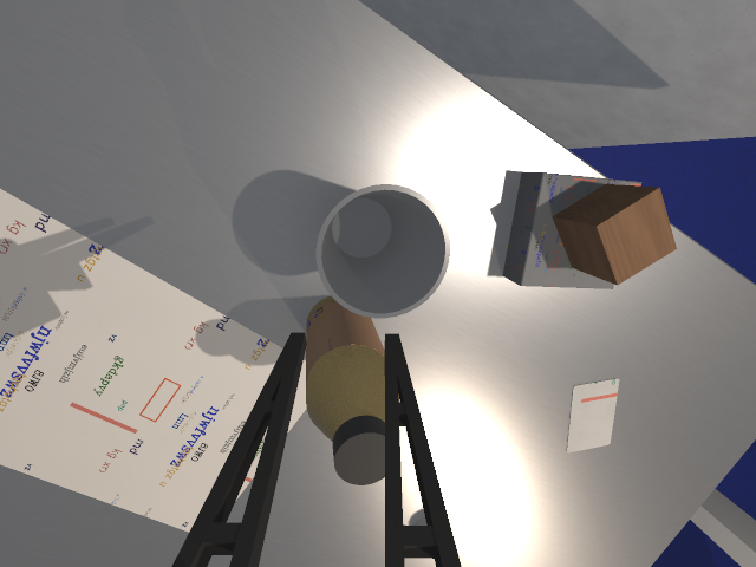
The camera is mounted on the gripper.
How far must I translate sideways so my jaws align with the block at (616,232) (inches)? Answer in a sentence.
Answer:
The left-right offset of the block at (616,232) with respect to the end effector is 6.7 in right.
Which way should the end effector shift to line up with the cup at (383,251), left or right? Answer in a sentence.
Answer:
Horizontally, the cup at (383,251) is offset from the gripper to the right.
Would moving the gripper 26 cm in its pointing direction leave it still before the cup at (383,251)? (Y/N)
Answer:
N
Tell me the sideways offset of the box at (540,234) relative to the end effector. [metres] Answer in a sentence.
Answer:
The lateral shift required before the jaws line up with the box at (540,234) is 0.137 m right.
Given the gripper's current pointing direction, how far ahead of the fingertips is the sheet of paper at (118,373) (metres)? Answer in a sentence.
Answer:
Along the gripper's pointing direction, the sheet of paper at (118,373) lies ahead of the fingertips by 0.125 m.
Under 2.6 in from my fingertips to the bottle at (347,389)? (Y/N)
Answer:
N
